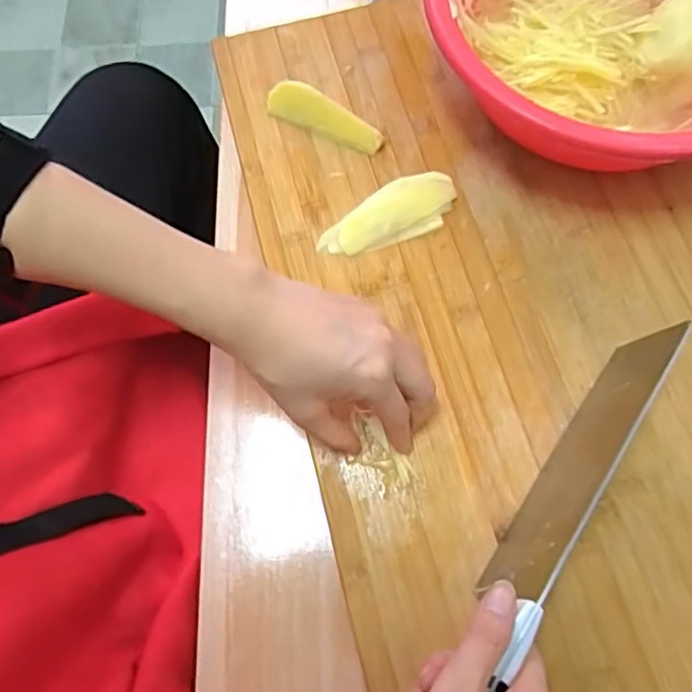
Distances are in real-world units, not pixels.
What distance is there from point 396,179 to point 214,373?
18.9 centimetres

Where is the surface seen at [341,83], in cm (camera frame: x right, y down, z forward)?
(-0.4, -21.1, 50.1)

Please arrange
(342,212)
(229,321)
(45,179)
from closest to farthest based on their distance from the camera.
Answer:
(45,179)
(229,321)
(342,212)

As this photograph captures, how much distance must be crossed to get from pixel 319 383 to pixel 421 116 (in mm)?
257

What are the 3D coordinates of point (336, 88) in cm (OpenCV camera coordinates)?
(-0.8, -20.4, 49.5)

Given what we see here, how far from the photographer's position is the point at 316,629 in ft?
1.336

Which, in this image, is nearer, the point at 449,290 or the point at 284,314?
the point at 284,314

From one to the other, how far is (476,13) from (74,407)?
407mm

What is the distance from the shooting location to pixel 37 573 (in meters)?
0.356

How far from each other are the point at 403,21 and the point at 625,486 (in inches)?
15.33

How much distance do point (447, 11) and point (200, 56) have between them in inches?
36.11

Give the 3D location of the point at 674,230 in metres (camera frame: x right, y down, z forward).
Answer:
(0.239, -0.084, 0.451)

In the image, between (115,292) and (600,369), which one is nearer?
(115,292)

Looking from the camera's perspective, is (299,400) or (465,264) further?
(465,264)

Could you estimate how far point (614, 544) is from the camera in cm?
39.0

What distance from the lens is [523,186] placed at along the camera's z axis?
1.512 ft

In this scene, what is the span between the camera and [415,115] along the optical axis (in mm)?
485

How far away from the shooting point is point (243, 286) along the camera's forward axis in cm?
32.9

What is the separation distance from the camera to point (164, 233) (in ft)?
1.055

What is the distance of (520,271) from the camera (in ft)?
1.452

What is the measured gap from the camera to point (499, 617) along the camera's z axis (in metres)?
0.297

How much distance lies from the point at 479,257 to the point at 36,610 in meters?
0.338

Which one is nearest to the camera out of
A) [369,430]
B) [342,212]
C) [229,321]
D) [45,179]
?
[45,179]
